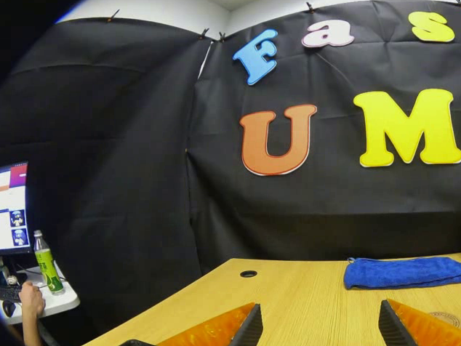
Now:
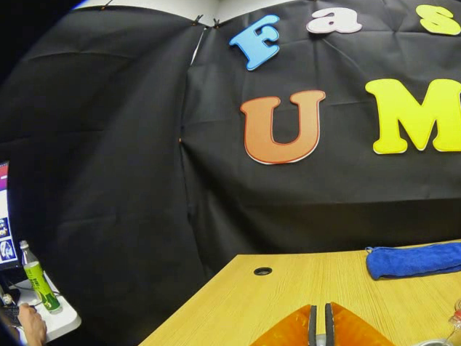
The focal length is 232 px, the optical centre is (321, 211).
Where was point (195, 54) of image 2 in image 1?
[202, 69]
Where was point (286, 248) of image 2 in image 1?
[276, 255]
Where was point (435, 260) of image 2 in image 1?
[412, 274]
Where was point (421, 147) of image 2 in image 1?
[408, 159]
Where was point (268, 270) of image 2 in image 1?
[253, 273]
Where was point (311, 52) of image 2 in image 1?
[305, 66]
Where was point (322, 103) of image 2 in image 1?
[313, 117]
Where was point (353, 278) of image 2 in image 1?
[328, 286]
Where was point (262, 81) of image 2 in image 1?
[260, 95]
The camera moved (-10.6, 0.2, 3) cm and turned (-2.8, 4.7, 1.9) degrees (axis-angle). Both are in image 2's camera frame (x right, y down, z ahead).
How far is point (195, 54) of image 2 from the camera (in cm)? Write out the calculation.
Same point in image 1: (202, 69)
Lens distortion: too large to triangulate
Depth ≈ 73.4 cm
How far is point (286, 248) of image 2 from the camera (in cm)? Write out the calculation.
Same point in image 1: (276, 255)
Lens distortion: too large to triangulate
Depth ≈ 78.8 cm
